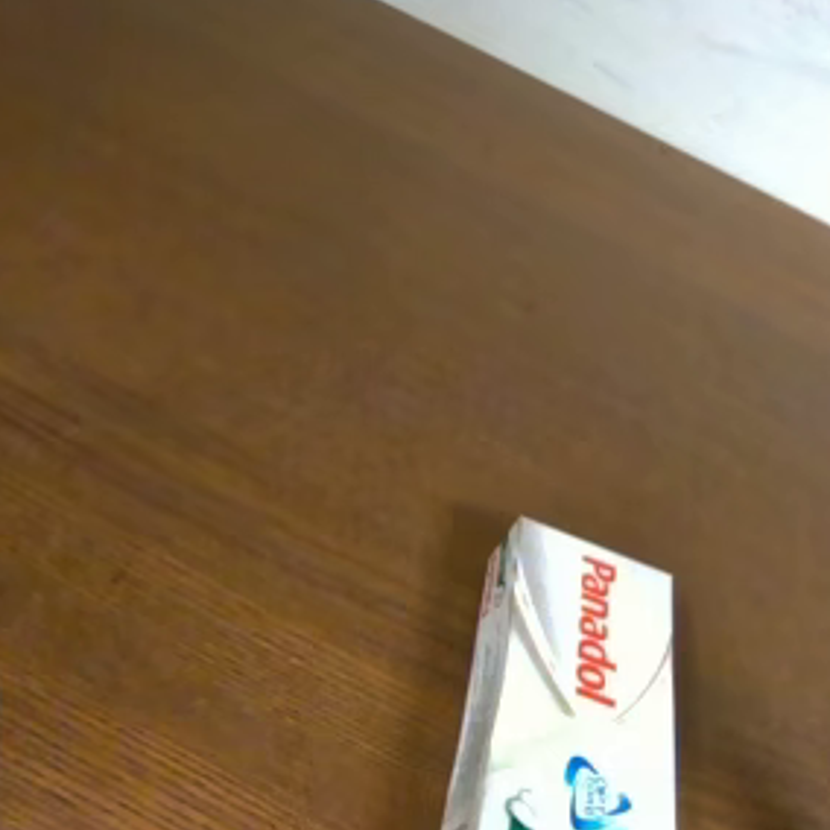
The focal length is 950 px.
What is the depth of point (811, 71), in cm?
55.8
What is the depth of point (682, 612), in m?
0.32
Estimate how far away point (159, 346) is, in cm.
32.0
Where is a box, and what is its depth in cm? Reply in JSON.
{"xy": [565, 735], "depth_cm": 23.2}
